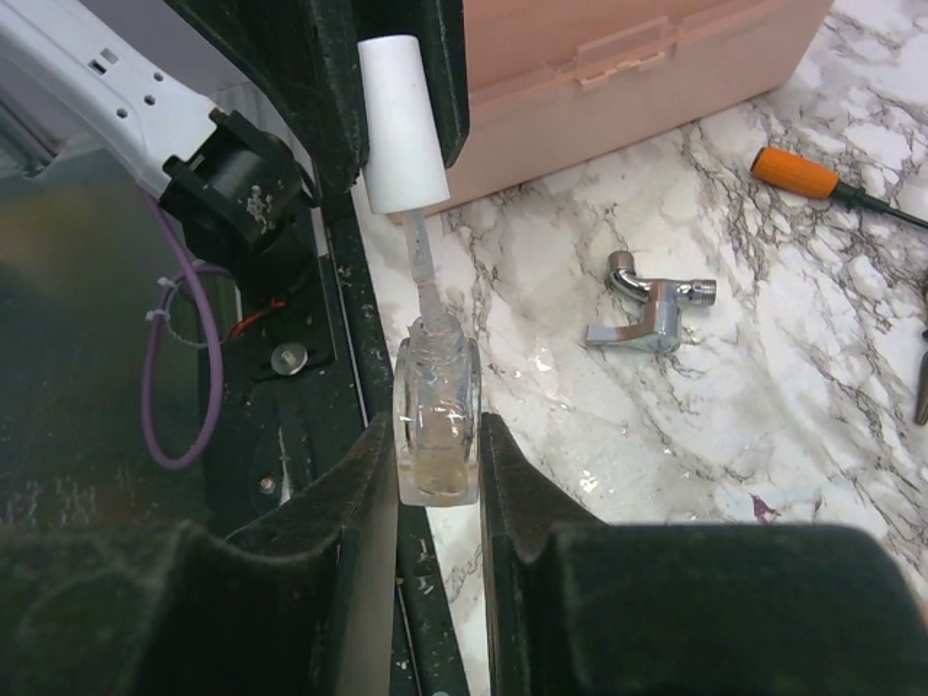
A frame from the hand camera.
I'd like to know the width of the orange handle located at (777,167). (Unit: cm) 3
What's the 3D distance the orange handle located at (777,167) to the white cap located at (403,173) in cm? 46
What is the longest dimension of the orange handle located at (777,167) in cm? 6
